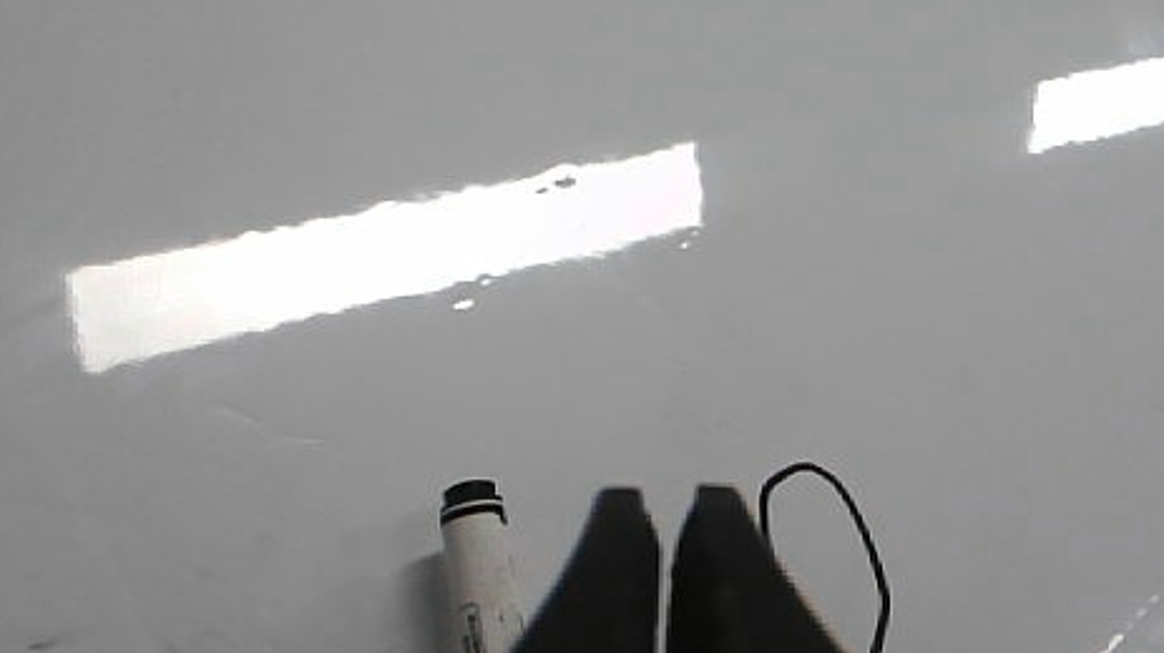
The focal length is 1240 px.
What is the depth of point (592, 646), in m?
0.08
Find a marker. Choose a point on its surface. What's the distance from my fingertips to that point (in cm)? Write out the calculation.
Where the fingertips would meet: at (663, 575), depth ≈ 11.6 cm
Marker: at (483, 599), depth ≈ 29.1 cm
Forward = object depth - fingertip depth = 29.1 - 11.6 = 17.5 cm
Right of the fingertips ≈ -4.3 cm
Down from the fingertips ≈ 5.5 cm
Total distance = √(forward² + right² + down²) = √(17.5² + (-4.3)² + 5.5²) = 18.8 cm
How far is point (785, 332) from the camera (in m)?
0.38
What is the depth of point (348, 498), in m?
0.31
